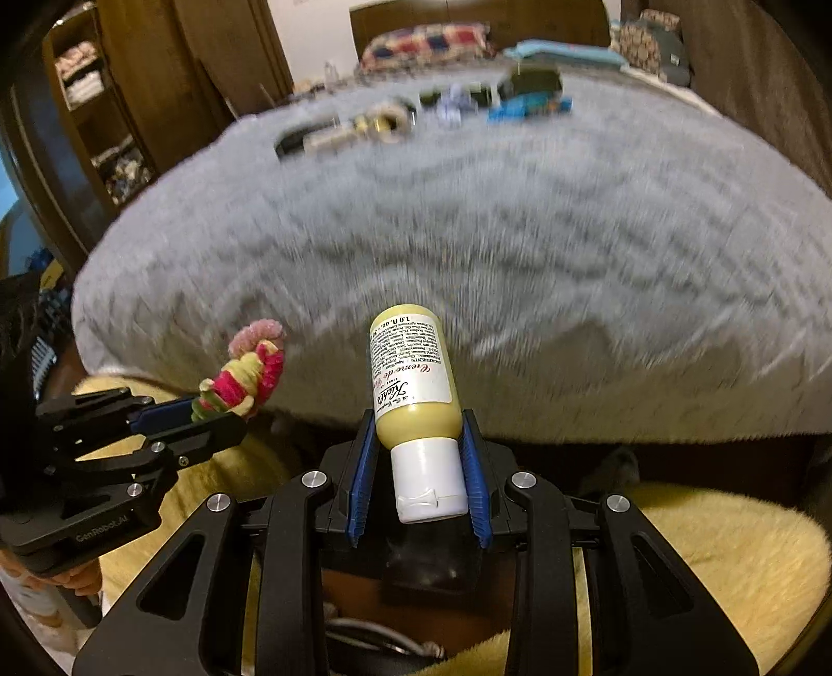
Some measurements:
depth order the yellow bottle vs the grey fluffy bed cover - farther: the grey fluffy bed cover
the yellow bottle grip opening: 2.7 centimeters
